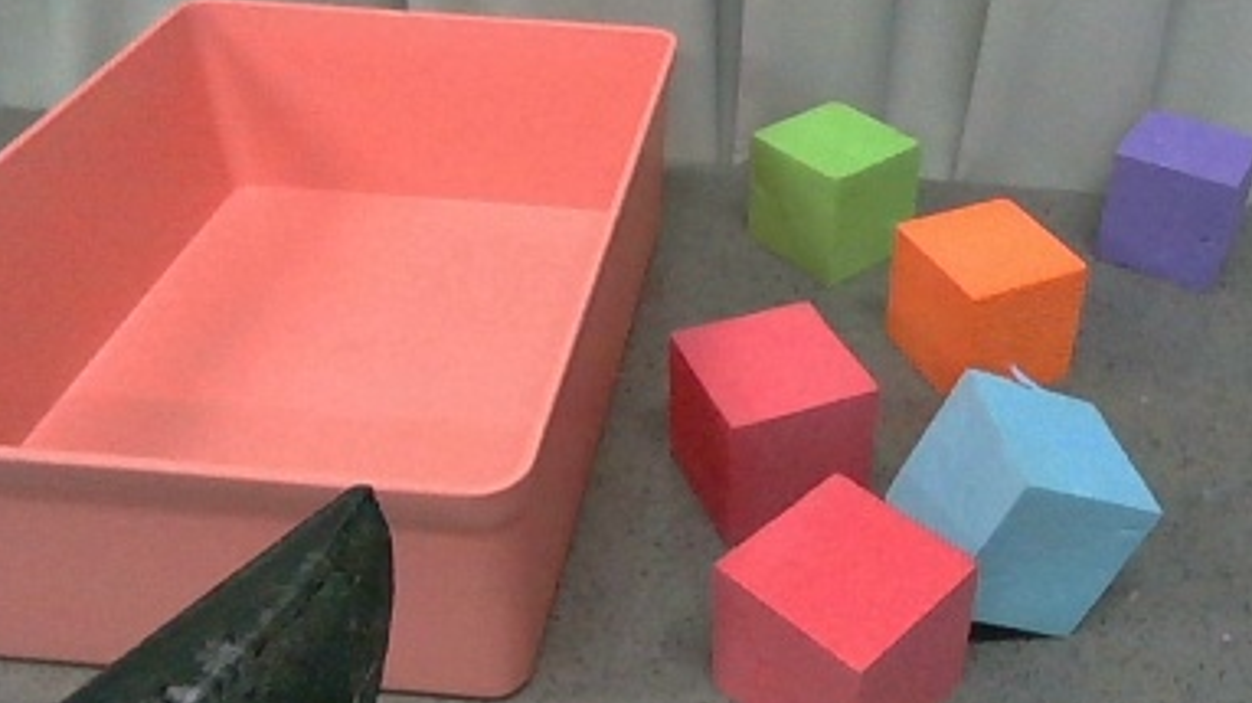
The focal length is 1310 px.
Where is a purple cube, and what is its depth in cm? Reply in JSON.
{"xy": [1181, 168], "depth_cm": 62.7}
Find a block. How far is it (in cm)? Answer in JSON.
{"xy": [841, 606], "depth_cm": 39.0}
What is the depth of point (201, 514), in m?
0.37
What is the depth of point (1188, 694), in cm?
44.3
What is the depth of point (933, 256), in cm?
55.3
